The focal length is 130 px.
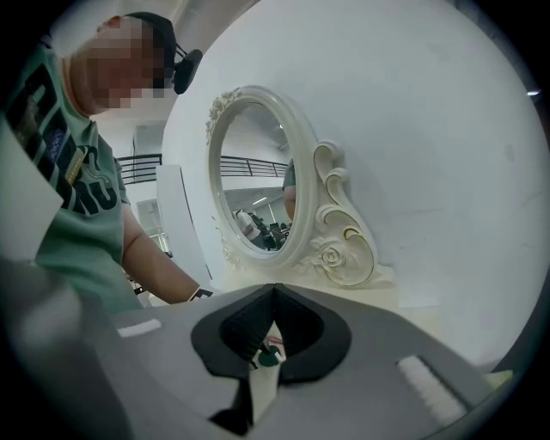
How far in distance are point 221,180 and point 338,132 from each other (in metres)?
0.54

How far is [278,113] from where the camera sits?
0.26m

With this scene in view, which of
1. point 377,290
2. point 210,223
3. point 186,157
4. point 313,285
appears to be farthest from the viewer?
point 186,157

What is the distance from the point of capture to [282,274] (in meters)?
0.41

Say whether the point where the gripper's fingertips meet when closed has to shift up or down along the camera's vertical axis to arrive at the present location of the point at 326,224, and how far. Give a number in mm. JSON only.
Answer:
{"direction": "up", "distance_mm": 42}

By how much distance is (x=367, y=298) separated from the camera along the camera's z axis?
0.23 m

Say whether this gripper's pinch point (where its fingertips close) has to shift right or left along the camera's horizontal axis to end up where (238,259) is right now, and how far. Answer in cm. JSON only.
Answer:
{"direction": "left", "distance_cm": 16.5}

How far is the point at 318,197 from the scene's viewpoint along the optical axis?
0.858 ft

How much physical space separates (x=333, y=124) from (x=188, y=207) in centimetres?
131.9

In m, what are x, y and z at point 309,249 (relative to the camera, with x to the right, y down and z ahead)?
(0.084, 0.075, 0.312)

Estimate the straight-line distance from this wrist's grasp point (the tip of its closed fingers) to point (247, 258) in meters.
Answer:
0.44

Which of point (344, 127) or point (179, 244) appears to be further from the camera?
point (179, 244)

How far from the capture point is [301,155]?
254 mm

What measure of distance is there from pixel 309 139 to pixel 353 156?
98mm

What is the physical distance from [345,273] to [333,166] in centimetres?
23.6

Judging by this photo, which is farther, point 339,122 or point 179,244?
point 179,244

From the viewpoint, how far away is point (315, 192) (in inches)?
10.23

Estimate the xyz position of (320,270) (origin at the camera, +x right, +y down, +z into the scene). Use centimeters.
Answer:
(11.3, 12.9, 30.9)

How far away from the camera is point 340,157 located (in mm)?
243

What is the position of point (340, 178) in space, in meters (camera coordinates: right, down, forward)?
(0.123, -0.078, 0.225)

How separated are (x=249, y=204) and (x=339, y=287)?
40.5 cm

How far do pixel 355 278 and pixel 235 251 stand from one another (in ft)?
1.59

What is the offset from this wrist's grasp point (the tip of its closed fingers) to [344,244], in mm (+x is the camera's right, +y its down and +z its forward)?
(150, -1, 145)

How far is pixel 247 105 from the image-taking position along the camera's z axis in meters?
0.35

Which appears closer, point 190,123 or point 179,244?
point 190,123

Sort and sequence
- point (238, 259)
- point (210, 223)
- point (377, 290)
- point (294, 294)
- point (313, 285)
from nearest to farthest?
point (294, 294) < point (377, 290) < point (313, 285) < point (238, 259) < point (210, 223)

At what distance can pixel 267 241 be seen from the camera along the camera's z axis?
0.46m
